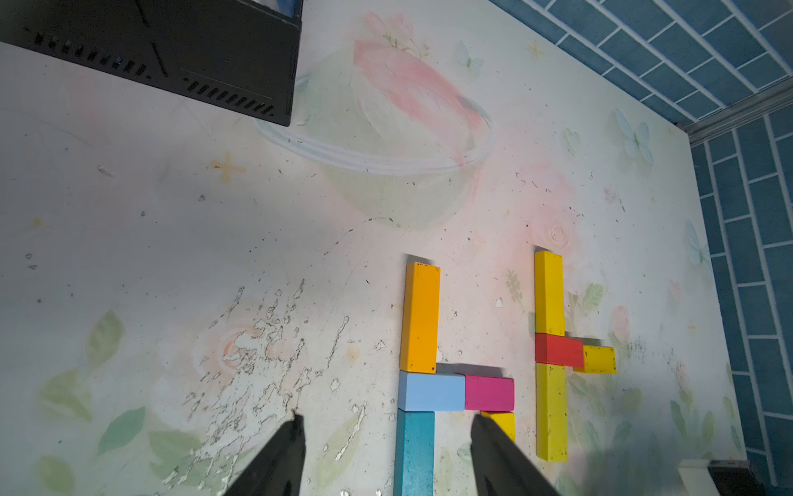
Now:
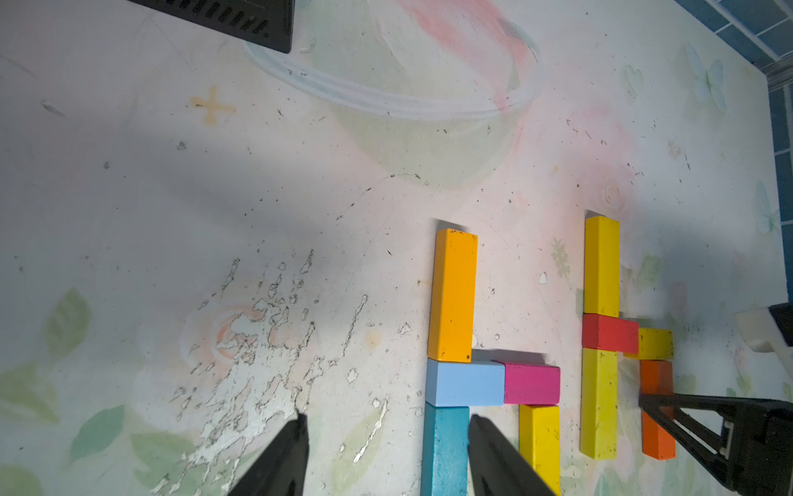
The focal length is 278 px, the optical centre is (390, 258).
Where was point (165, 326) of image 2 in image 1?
[181, 341]
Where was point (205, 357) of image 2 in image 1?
[213, 368]
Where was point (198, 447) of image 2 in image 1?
[203, 444]
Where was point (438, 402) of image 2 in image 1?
[407, 407]
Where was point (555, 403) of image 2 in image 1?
[510, 410]
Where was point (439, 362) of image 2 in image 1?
[408, 373]
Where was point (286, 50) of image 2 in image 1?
[287, 124]
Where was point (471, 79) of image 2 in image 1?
[434, 142]
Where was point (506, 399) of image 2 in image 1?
[466, 406]
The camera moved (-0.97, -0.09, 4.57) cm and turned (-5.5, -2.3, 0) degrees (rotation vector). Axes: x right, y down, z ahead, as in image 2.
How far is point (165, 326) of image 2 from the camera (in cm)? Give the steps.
Same point in image 1: (181, 341)
Lens distortion: small
With the camera's turn undone = (181, 341) rotated by (5.5, 2.3, 0) degrees = (202, 311)
Parallax in x = 202 − 165 = 37 px
Pixels from centre = 202 − 390 = -188 px
Depth = (focal length × move right − pixels from centre × move ahead) / parallax = (278 × (-0.97) − (-188) × 4.57) / 37 = (-269.66 − (-859.16)) / 37 = 589.5 / 37 = 15.9 cm
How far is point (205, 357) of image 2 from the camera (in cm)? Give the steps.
Same point in image 1: (213, 368)
Lens distortion: small
With the camera's turn undone = (213, 368) rotated by (5.5, 2.3, 0) degrees = (234, 336)
Parallax in x = 234 − 205 = 29 px
Pixels from centre = 234 − 390 = -156 px
Depth = (focal length × move right − pixels from centre × move ahead) / parallax = (278 × (-0.97) − (-156) × 4.57) / 29 = (-269.66 − (-712.92)) / 29 = 443.26 / 29 = 15.3 cm
